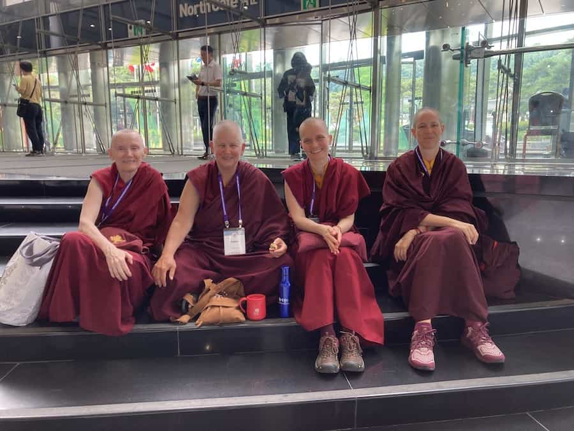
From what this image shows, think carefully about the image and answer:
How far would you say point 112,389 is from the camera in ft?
5.92

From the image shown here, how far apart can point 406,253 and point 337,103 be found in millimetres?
4529

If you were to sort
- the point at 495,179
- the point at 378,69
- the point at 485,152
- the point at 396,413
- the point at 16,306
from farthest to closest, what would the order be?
1. the point at 378,69
2. the point at 485,152
3. the point at 495,179
4. the point at 16,306
5. the point at 396,413

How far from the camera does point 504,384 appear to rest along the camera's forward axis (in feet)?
5.97

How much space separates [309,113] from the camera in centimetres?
590

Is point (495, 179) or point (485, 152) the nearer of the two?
point (495, 179)

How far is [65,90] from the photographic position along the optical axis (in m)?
10.2

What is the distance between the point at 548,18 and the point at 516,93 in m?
0.90

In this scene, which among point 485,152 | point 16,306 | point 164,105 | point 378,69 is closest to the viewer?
point 16,306

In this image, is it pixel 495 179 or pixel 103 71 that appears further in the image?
pixel 103 71

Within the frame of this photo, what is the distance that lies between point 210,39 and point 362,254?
6.99 metres

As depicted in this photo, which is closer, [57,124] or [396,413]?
[396,413]

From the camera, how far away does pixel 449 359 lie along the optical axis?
205cm

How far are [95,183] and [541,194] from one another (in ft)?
8.16

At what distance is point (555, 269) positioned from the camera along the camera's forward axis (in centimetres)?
245

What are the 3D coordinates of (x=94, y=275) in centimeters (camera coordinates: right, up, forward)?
(-91, -28, 197)

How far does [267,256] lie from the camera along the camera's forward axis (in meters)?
2.24

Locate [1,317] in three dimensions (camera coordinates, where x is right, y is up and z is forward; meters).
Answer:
(-1.41, -0.50, 2.07)

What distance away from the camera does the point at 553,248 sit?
2439mm

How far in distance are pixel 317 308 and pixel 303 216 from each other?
21.8 inches

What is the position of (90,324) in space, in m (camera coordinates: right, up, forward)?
(-0.94, -0.52, 2.00)

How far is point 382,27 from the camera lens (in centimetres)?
624

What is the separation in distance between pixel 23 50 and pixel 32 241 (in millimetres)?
10270
